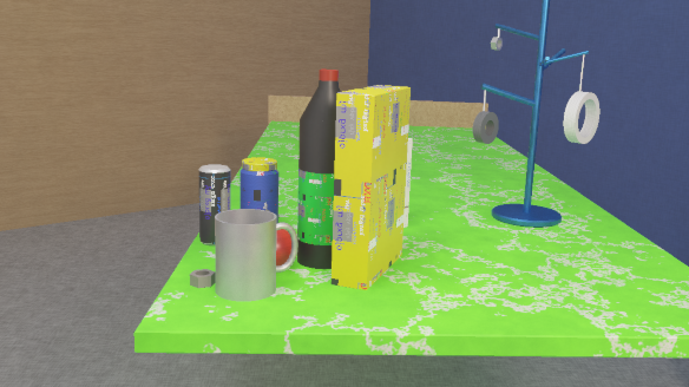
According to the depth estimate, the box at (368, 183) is 99.8 cm from the camera.
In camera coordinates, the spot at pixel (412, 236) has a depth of 131.1 cm.
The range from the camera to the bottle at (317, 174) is 108.6 cm.
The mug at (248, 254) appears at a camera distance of 96.8 cm.
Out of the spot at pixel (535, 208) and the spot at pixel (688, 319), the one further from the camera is the spot at pixel (535, 208).
